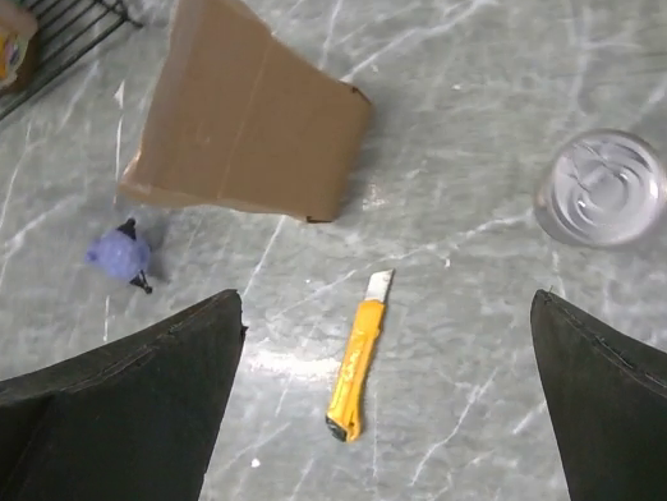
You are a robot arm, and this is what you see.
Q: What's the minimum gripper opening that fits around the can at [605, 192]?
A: A gripper closing on the can at [605, 192] needs an opening of about 7.4 centimetres.
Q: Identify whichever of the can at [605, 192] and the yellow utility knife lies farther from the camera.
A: Ranking the can at [605, 192] and the yellow utility knife by depth, the farther comes out as the yellow utility knife.
